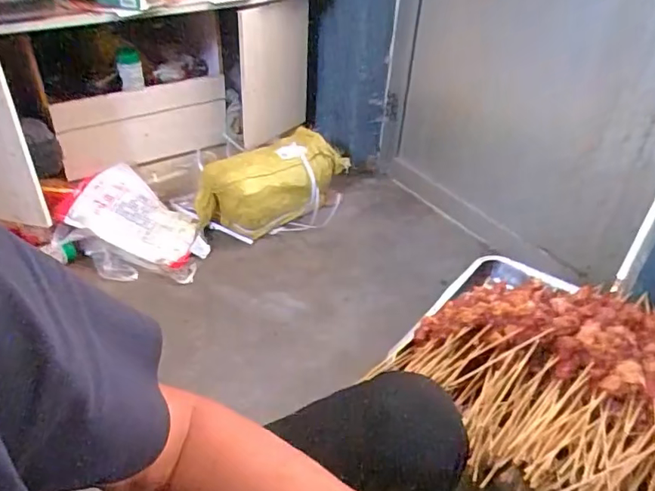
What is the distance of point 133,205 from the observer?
127.5 centimetres

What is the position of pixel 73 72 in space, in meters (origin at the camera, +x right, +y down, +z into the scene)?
(-0.630, -0.429, 1.246)

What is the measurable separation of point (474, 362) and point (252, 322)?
24.88 inches

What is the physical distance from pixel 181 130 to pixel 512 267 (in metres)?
0.934

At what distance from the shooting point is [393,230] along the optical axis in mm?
1494

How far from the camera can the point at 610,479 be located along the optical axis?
0.526 meters

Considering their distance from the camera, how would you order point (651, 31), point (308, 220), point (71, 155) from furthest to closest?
point (308, 220), point (71, 155), point (651, 31)

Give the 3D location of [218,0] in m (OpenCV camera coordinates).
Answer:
(-0.245, -0.550, 1.153)

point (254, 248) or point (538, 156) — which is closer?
point (254, 248)

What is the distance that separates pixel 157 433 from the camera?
1.029 ft

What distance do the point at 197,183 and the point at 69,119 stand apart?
37.4 centimetres

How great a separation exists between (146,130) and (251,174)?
304mm

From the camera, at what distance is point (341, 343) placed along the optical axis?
3.811 feet

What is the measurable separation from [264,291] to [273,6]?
2.300 feet

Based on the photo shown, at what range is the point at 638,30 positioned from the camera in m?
1.086

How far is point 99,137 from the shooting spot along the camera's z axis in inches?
50.58

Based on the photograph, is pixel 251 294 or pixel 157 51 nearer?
pixel 251 294

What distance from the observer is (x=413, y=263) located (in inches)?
53.58

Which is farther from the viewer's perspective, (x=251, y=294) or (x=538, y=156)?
(x=538, y=156)

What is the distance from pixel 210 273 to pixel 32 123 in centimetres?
54.1

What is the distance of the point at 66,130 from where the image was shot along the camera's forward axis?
4.109 feet

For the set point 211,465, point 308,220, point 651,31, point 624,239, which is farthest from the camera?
point 308,220

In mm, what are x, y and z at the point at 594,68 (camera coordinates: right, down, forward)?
(626, -417, 1282)
